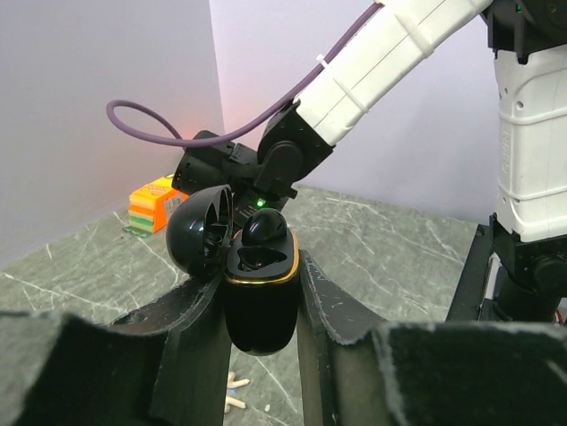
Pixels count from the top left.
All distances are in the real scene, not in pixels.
Any idea how far point (x=308, y=298) is from point (x=158, y=11)?

Approx. 85.5 cm

Tell me how far into the scene point (x=64, y=126) sits, measured from the camera.

Approx. 66.7 cm

Please compute the straight-line distance between point (x=89, y=284) and point (x=64, y=126).

Approx. 31.8 cm

how much further back is point (x=158, y=11) compared to point (x=308, y=298)

Approx. 66.4 cm

Which is farther from the spot the photo was taken from, point (x=31, y=299) or point (x=261, y=44)?

Point (x=261, y=44)

does point (x=427, y=103) sit further than 51 cm away from the lens

Yep

how far is it point (x=261, y=44) to point (x=427, y=103)

Approx. 40.7 cm

